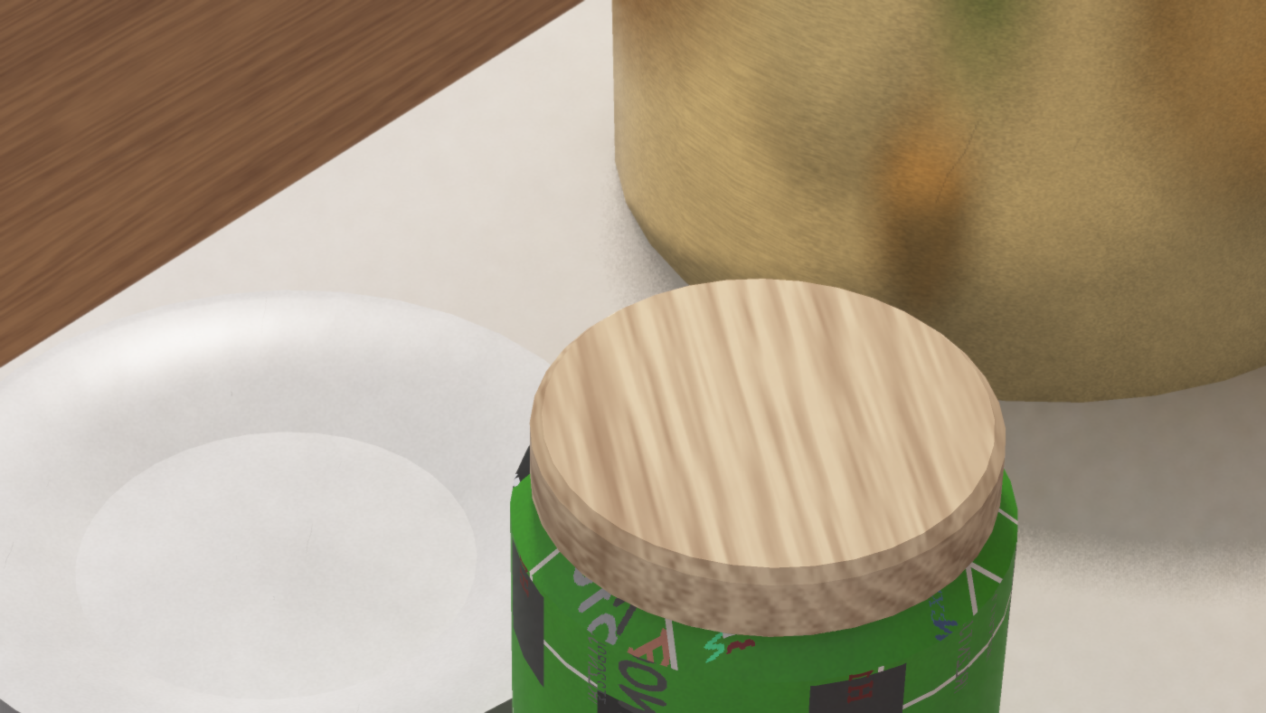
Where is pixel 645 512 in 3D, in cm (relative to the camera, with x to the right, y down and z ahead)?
(0.2, 2.5, 58.5)

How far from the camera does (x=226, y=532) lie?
75.5cm

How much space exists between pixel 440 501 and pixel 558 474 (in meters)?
0.17

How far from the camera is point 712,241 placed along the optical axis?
0.81 meters

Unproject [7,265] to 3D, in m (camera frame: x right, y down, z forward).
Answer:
(-0.380, -0.055, 2.196)

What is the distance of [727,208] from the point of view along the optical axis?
804 millimetres

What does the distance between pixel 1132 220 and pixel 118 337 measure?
0.22m

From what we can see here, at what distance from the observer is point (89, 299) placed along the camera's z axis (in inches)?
85.49

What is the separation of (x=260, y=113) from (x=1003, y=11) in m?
1.62

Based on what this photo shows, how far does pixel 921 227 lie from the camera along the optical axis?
0.77 m

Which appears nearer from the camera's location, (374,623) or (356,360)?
(374,623)

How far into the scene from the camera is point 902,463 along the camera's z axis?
1.952 feet

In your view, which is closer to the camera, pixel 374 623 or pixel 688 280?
pixel 374 623

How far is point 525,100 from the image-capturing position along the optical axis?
2.914ft

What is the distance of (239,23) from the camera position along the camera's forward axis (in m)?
2.41

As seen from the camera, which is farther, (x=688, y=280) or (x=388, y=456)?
(x=688, y=280)

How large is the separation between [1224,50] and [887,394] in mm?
170

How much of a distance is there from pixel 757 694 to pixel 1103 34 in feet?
0.68

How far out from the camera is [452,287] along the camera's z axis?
32.64 inches

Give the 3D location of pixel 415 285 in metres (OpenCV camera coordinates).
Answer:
(-0.050, -0.016, 0.829)

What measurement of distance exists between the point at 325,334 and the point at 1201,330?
192mm
